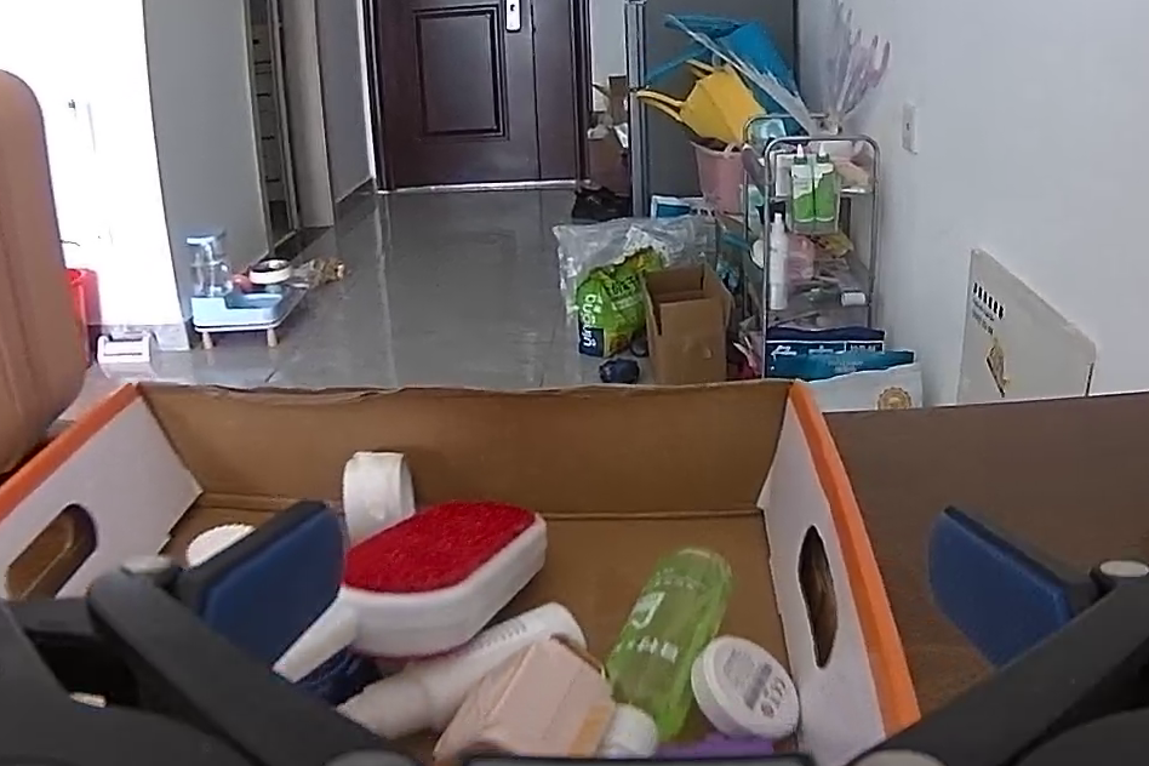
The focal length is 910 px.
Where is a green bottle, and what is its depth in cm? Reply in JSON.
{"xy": [674, 636], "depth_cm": 28.8}
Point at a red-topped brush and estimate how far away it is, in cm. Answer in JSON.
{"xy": [450, 558], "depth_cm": 29.7}
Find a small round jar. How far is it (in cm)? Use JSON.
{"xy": [743, 685], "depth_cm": 27.6}
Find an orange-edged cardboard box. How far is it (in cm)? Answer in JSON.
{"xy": [850, 552], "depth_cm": 27.2}
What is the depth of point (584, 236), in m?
2.720
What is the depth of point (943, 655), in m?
0.310
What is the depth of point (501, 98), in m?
4.517
